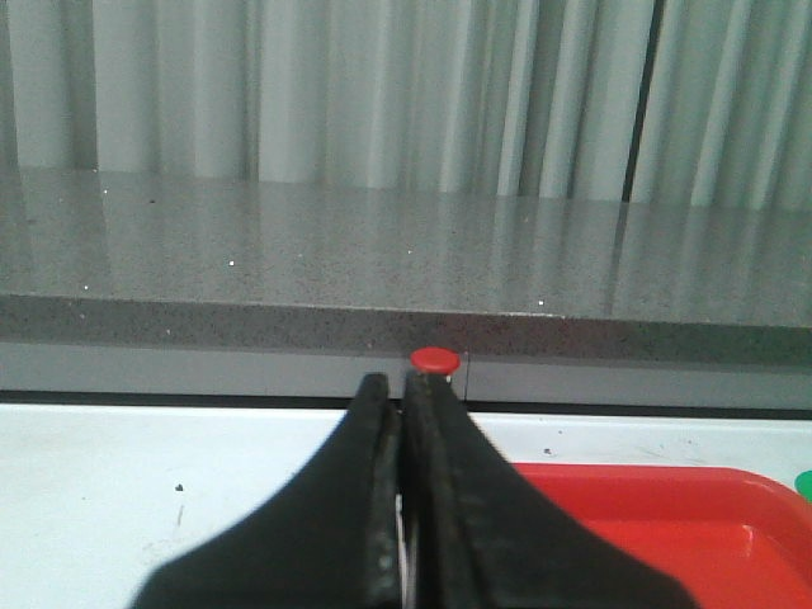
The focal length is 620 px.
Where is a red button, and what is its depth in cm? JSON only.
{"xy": [435, 360], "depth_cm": 48.3}
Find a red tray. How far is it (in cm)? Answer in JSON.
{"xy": [728, 532], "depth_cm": 42.0}
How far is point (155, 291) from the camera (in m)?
0.531
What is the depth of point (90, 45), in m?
0.986
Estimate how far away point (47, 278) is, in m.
0.543
